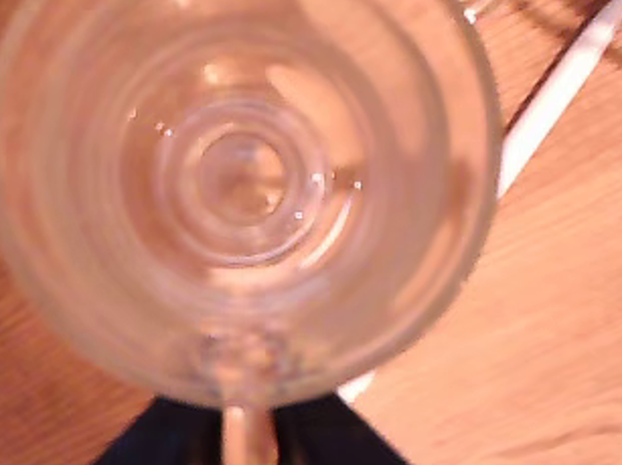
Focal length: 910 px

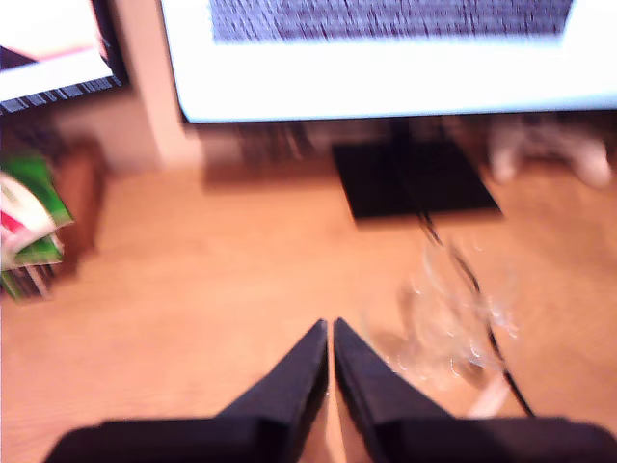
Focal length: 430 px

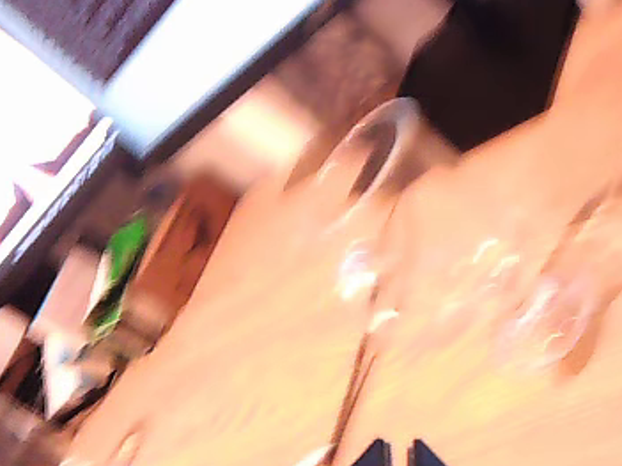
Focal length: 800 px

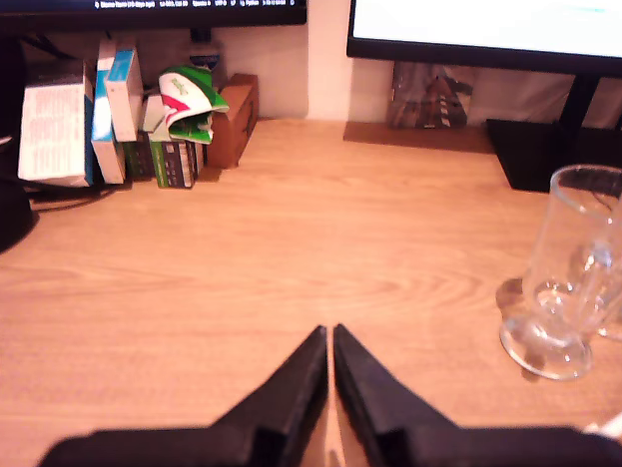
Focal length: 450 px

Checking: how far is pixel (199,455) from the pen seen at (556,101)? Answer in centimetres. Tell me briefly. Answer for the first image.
Straight-line distance, pixel (199,455) to the pen seen at (556,101): 17.9 cm.

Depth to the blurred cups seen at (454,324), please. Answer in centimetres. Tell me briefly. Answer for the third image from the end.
In camera coordinates, the blurred cups seen at (454,324) has a depth of 41.7 cm.

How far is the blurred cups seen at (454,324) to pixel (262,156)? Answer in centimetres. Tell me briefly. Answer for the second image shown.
The estimated distance from pixel (262,156) to the blurred cups seen at (454,324) is 33.8 cm.

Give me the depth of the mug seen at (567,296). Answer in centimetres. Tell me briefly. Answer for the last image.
The range from the camera to the mug seen at (567,296) is 24.1 cm.

